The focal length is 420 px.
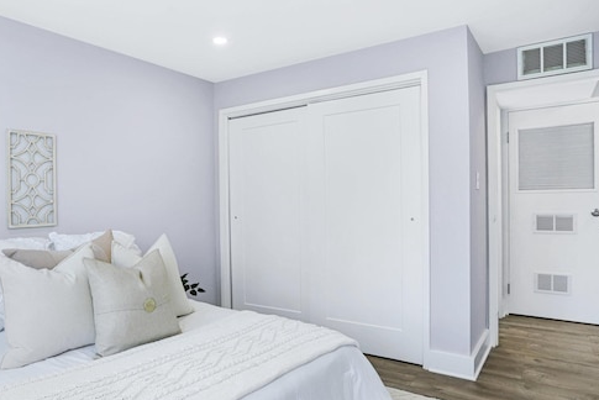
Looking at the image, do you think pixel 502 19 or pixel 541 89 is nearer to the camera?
pixel 502 19

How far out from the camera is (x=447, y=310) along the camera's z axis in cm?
312

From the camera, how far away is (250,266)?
4.08m

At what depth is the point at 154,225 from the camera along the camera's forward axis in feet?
11.6

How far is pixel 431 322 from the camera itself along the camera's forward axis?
3.18 m

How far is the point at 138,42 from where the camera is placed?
310 cm

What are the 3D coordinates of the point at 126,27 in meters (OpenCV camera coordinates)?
(-1.19, -1.18, 2.84)

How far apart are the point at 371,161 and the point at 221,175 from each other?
153 cm

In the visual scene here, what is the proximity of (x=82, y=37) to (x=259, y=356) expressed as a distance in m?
2.61

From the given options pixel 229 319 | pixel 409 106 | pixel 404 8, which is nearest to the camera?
pixel 229 319

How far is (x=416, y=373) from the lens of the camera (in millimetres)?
3119

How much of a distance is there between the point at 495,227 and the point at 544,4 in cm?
173

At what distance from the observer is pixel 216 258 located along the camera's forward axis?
4.23 m

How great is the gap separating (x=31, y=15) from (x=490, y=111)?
344 centimetres

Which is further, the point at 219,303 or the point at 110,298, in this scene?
the point at 219,303

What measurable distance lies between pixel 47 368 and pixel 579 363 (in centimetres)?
363

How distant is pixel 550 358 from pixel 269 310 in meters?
2.30

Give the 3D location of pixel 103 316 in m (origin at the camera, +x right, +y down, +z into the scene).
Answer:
(-0.87, 0.51, 1.79)

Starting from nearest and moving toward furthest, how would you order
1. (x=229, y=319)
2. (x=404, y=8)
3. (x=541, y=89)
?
(x=229, y=319)
(x=404, y=8)
(x=541, y=89)

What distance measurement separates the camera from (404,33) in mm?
3184

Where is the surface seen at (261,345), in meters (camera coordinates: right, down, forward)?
(-0.17, 0.63, 1.80)

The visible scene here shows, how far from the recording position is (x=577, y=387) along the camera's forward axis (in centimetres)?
295

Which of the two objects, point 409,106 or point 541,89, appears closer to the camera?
point 409,106
